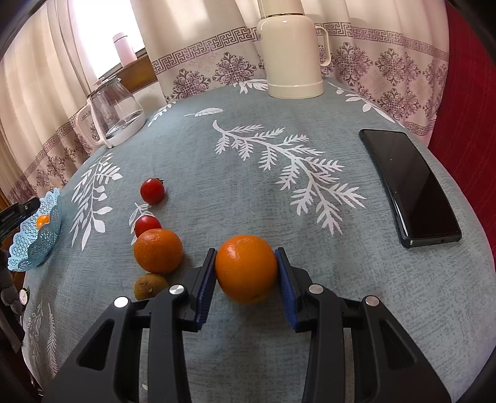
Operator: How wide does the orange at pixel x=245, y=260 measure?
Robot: 33 mm
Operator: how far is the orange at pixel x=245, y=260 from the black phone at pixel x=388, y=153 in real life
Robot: 192 mm
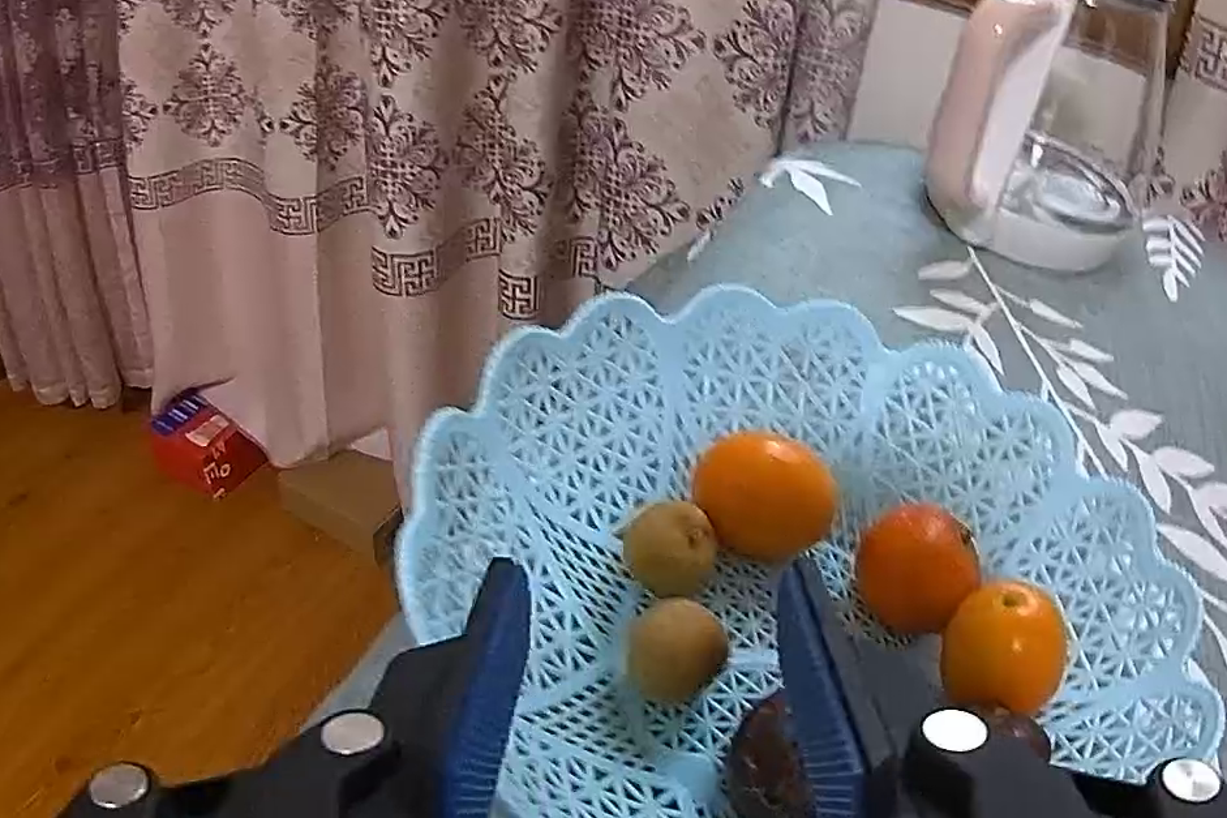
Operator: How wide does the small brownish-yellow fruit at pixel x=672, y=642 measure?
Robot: 25 mm
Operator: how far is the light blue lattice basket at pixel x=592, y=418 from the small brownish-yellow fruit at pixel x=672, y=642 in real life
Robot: 76 mm
